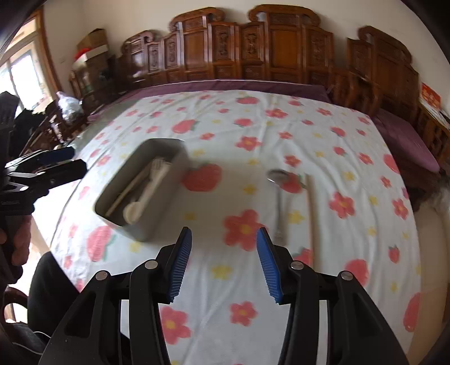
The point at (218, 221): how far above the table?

It's 0.000 metres up.

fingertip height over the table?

I'd estimate 0.117 metres.

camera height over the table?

The camera is at 0.240 metres.

